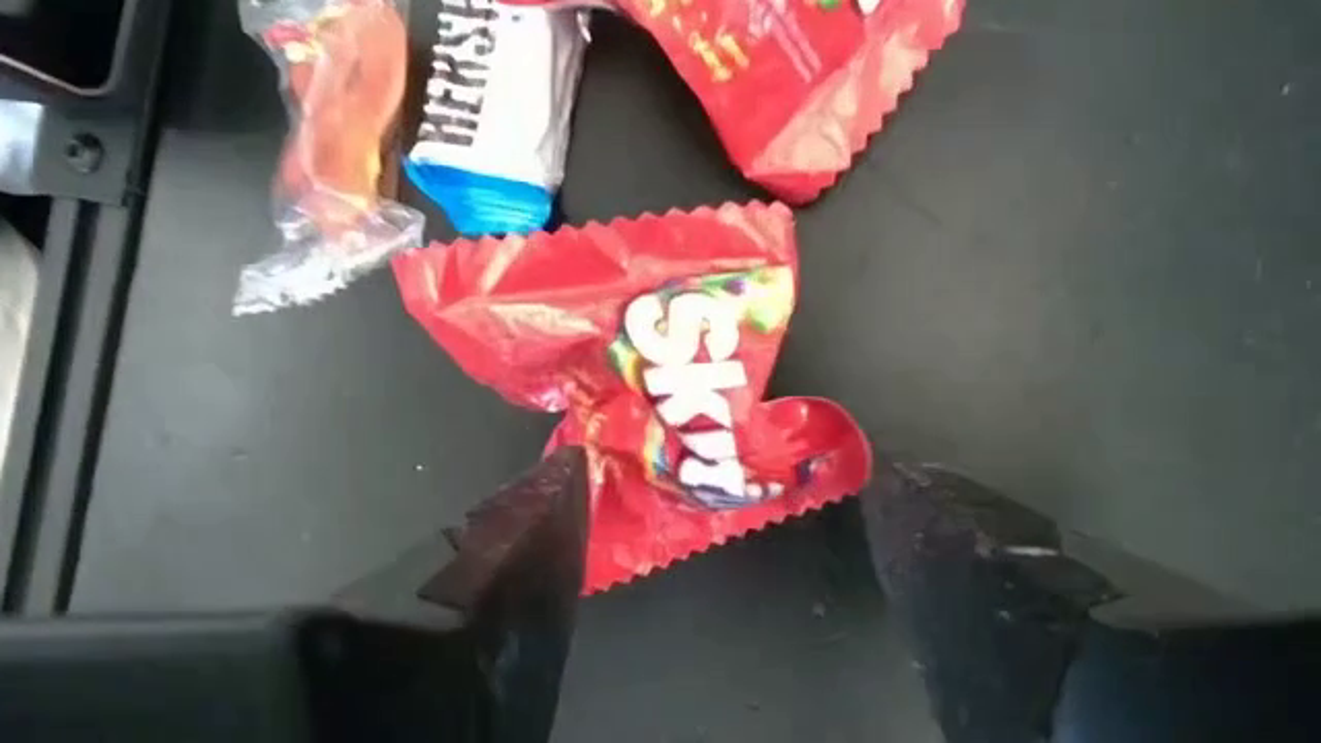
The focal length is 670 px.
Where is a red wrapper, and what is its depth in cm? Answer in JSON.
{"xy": [616, 320], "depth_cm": 9.2}
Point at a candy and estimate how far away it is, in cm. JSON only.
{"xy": [333, 40], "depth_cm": 12.5}
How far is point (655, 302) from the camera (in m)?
0.09
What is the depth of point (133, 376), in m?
0.15
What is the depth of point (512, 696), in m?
0.07
